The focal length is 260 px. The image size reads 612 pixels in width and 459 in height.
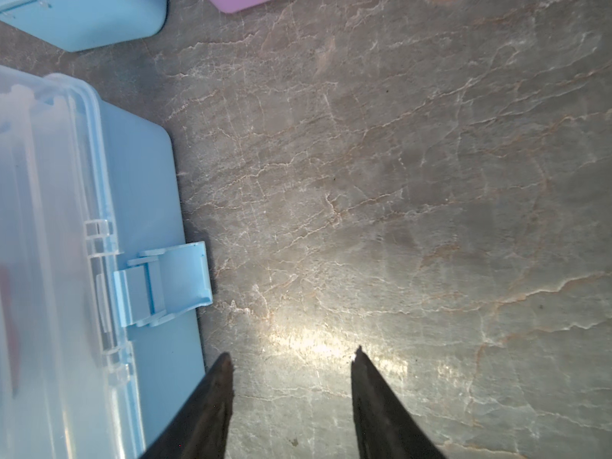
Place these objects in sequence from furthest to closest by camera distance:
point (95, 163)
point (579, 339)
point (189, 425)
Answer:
1. point (579, 339)
2. point (95, 163)
3. point (189, 425)

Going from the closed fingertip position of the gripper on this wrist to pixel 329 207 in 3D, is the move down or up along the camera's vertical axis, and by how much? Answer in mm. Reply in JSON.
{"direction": "up", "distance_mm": 64}

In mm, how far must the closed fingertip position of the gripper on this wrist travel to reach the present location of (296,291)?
99

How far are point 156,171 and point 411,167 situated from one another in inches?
7.34

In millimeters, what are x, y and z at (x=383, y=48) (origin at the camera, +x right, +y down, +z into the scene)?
(51, -112, 173)

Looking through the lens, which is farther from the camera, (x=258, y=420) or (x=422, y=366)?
(x=258, y=420)

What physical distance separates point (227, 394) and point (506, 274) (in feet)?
0.538

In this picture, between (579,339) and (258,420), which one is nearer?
(579,339)

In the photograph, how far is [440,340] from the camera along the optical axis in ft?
0.563

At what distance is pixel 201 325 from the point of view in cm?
22.0

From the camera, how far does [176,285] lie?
18.0 centimetres

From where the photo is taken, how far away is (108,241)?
13.3 cm

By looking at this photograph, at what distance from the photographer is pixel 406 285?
175mm

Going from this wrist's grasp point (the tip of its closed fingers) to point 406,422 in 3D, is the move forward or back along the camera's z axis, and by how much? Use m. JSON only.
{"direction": "back", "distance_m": 0.028}

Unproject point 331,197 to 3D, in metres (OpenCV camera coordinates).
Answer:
(0.018, -0.021, 0.185)

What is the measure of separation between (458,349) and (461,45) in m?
0.174

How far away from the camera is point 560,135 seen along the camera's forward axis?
0.152 meters

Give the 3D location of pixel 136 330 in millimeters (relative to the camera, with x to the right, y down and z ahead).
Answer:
(-99, 55, 145)

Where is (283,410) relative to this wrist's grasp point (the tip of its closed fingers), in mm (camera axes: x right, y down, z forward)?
(-12, 82, 107)

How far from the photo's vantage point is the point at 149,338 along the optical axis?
15.6 cm

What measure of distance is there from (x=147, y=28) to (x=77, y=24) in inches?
2.09

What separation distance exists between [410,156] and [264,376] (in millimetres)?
187

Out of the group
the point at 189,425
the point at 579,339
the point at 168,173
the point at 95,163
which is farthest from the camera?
the point at 168,173

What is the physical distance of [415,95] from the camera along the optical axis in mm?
169

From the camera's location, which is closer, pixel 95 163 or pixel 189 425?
pixel 189 425

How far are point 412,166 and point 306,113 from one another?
81 mm

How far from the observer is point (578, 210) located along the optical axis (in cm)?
15.1
